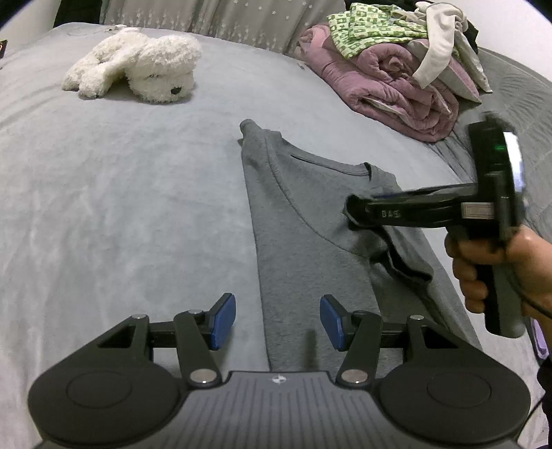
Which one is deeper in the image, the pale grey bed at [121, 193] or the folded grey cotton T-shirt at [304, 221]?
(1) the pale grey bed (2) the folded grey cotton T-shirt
(2) the folded grey cotton T-shirt
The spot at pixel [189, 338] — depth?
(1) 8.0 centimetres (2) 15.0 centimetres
(1) 8.0 centimetres
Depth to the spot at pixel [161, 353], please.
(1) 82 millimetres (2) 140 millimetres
(2) 140 millimetres
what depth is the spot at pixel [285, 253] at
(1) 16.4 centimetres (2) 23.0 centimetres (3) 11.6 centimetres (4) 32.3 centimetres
(2) 23.0 centimetres
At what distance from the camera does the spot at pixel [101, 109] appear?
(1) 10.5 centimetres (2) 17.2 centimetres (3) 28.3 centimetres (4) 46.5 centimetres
(3) 28.3 centimetres
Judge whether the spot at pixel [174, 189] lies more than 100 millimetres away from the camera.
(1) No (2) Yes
(2) Yes
